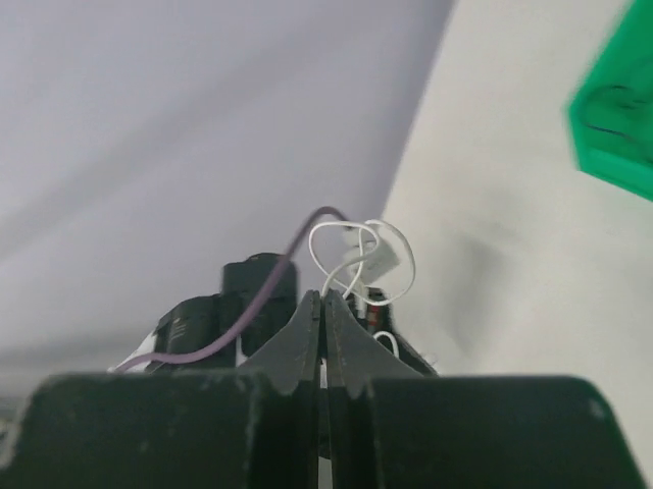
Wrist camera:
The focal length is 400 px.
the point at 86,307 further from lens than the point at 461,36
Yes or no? Yes.
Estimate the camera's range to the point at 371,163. The distance between the lens and the point at 371,163 is 79.9 cm.
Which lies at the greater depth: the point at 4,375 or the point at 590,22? Of the point at 4,375 and the point at 590,22, the one farther from the camera is the point at 4,375.
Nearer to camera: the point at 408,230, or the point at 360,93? Of the point at 408,230 and the point at 360,93, the one in front from the camera's view is the point at 408,230.
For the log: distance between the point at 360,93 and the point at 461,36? Measured in 3D, the distance from the point at 360,93 to the point at 461,36 is 20.3 cm.
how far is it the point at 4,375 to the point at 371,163 The Euclidean distance from the point at 4,375 to the point at 371,163 measures 81.0 cm.
